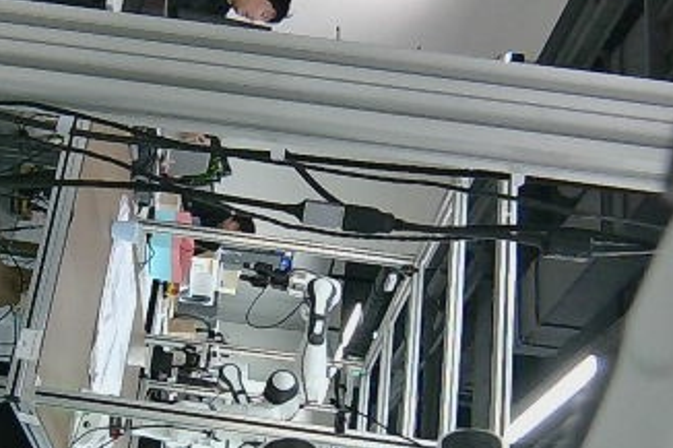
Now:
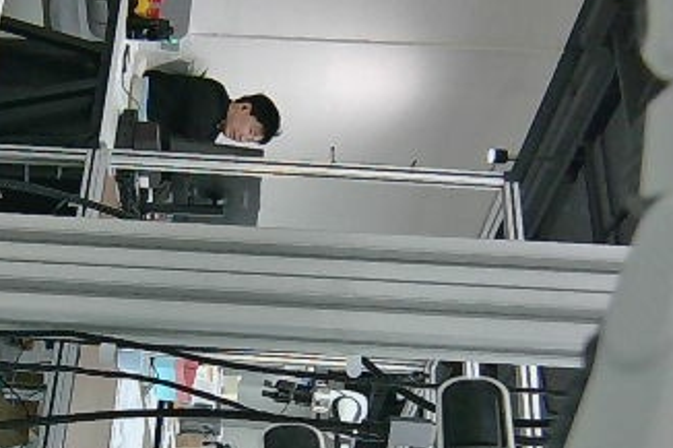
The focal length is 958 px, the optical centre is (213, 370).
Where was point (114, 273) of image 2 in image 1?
[71, 52]
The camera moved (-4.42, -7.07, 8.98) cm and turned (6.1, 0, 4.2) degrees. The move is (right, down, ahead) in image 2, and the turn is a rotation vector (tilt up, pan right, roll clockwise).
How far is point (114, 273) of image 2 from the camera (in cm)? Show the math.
Same point in image 1: (71, 52)
Lens distortion: small
With the camera's turn undone = (71, 52) rotated by (-6.1, 0, -4.2) degrees = (56, 172)
Shift in y = 172 - 273 = -101 px
Pixels from centre = 172 - 370 = -198 px
Depth = (focal length * move down - pixels from centre * move ahead) / shift = (958 * (-7.07) - (-198) * 8.98) / (-101) = (-6773.06 - (-1778.04)) / (-101) = -4995.02 / (-101) = 49.5 cm
